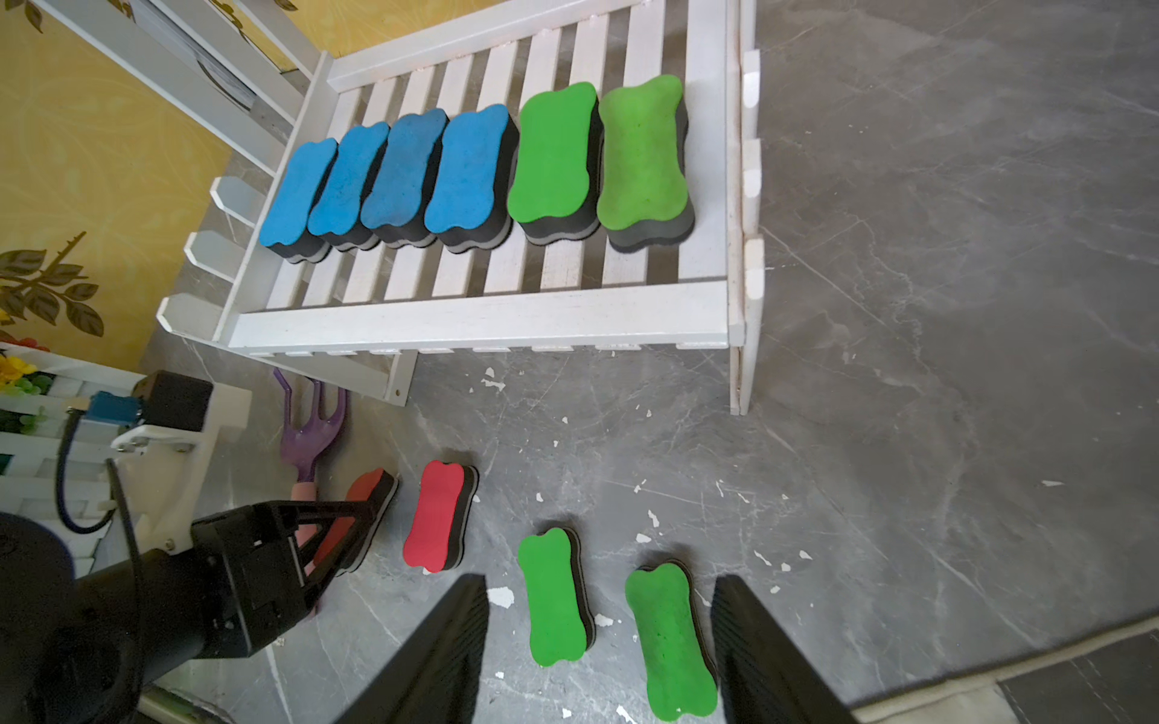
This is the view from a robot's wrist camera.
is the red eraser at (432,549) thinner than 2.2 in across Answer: Yes.
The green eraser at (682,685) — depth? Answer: Around 8.8 in.
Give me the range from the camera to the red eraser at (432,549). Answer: Around 11.6 in.
